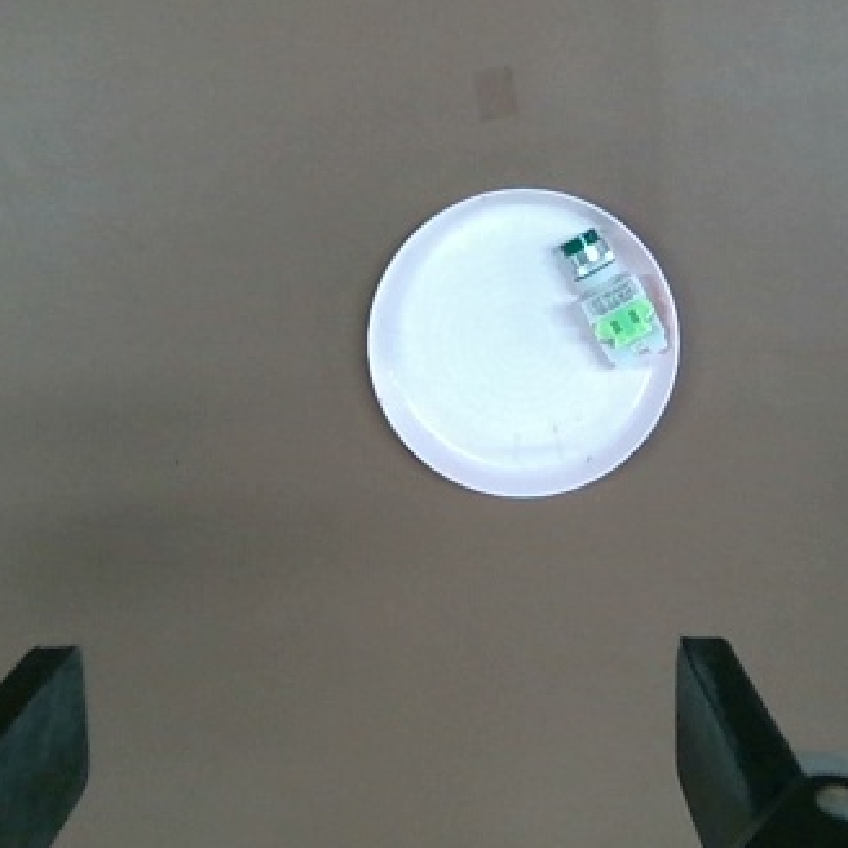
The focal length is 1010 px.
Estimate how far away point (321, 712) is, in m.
0.625
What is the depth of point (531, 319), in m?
0.602
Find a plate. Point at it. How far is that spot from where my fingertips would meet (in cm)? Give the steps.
Where the fingertips would meet: at (387, 664), depth ≈ 16.4 cm
Plate: at (497, 383), depth ≈ 60.5 cm
Ahead = object depth − fingertip depth = 60.5 − 16.4 = 44.1 cm
Right of the fingertips ≈ 3.9 cm
Down from the fingertips ≈ -0.3 cm
Straight-line distance = √(ahead² + right² + down²) = √(44.1² + 3.9² + (-0.3)²) = 44.3 cm
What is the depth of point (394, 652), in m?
0.621
